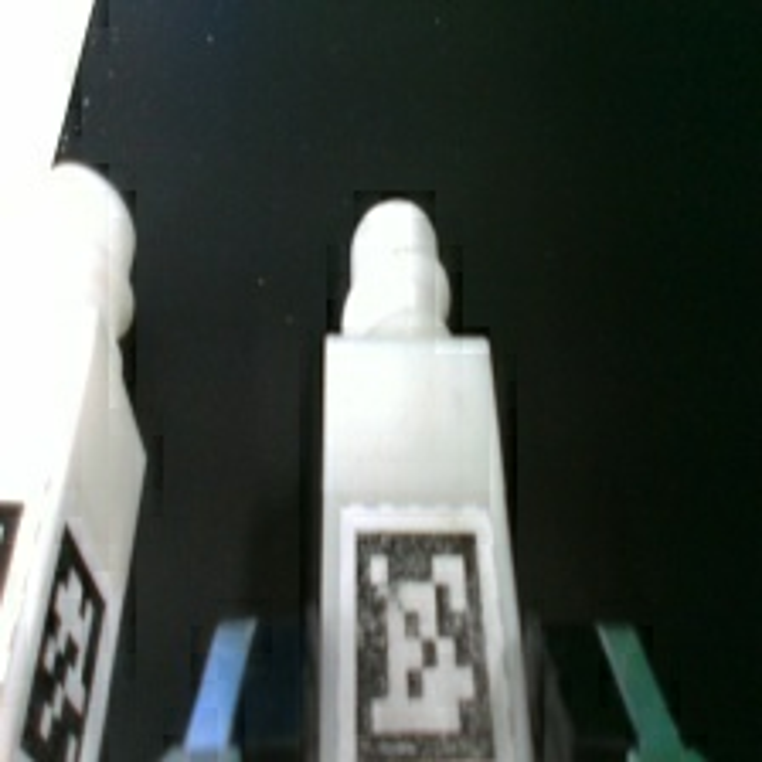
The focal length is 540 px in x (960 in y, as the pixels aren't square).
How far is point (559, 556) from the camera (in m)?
0.12
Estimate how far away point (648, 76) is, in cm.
17.5
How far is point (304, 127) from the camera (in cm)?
15.5
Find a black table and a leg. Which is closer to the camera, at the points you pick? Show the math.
Black table: pixel (597, 205), depth: about 15.4 cm
Leg: pixel (420, 443), depth: about 8.0 cm
Comparison: 8.0 < 15.4
Closer to the camera: leg
